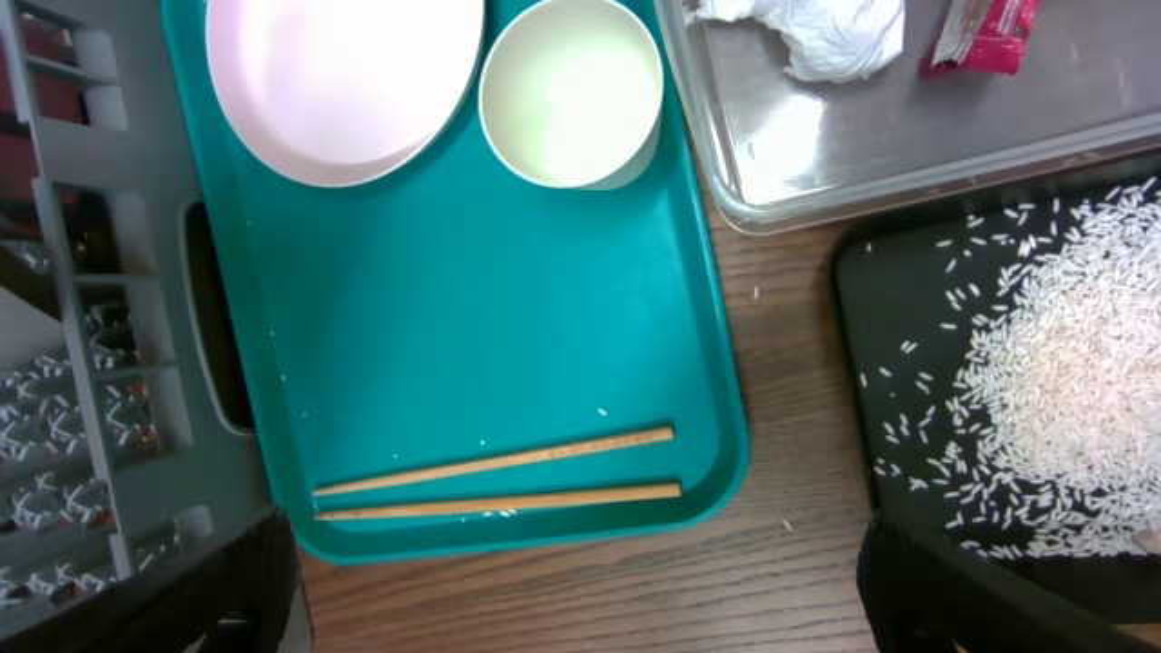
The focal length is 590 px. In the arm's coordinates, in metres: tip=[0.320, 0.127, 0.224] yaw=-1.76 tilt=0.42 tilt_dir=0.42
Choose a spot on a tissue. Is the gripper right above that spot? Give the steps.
Tissue: at (819, 33)
Where the gripper would land: (682, 352)
Error right in the image ≈ 0.058 m
Error up in the image ≈ 0.145 m
Image right, in the arm's axes = (cos(yaw), sin(yaw)) = (cos(-1.76), sin(-1.76)) = (-0.188, -0.982)
Image up, in the arm's axes = (-sin(yaw), cos(yaw)) = (0.982, -0.188)
Move = error right · image right + error up · image up = 0.058 · (-0.188, -0.982) + 0.145 · (0.982, -0.188) = (0.131, -0.084) m
New position = tip + move = (0.320, 0.127) + (0.131, -0.084) = (0.451, 0.043) m
Distance to move = √(0.131² + (-0.084)²) = 0.156 m
Lined up (within 0.02 m)? 0.156 ≥ 0.02, so no
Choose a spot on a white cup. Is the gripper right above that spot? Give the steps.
White cup: at (572, 91)
Where the gripper would land: (682, 352)
Error right in the image ≈ -0.042 m
Error up in the image ≈ 0.117 m
Image right, in the arm's axes = (cos(yaw), sin(yaw)) = (cos(-1.76), sin(-1.76)) = (-0.188, -0.982)
Image up, in the arm's axes = (-sin(yaw), cos(yaw)) = (0.982, -0.188)
Move = error right · image right + error up · image up = -0.042 · (-0.188, -0.982) + 0.117 · (0.982, -0.188) = (0.123, 0.019) m
New position = tip + move = (0.320, 0.127) + (0.123, 0.019) = (0.443, 0.146) m
Distance to move = √(0.123² + 0.019²) = 0.124 m
Lined up (within 0.02 m)? 0.124 ≥ 0.02, so no
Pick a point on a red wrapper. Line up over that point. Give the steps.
Red wrapper: at (982, 33)
Where the gripper would land: (682, 352)
Error right in the image ≈ 0.117 m
Error up in the image ≈ 0.138 m
Image right, in the arm's axes = (cos(yaw), sin(yaw)) = (cos(-1.76), sin(-1.76)) = (-0.188, -0.982)
Image up, in the arm's axes = (-sin(yaw), cos(yaw)) = (0.982, -0.188)
Move = error right · image right + error up · image up = 0.117 · (-0.188, -0.982) + 0.138 · (0.982, -0.188) = (0.114, -0.141) m
New position = tip + move = (0.320, 0.127) + (0.114, -0.141) = (0.434, -0.014) m
Distance to move = √(0.114² + (-0.141)²) = 0.181 m
Already lined up (within 0.02 m)? 0.181 ≥ 0.02, so no
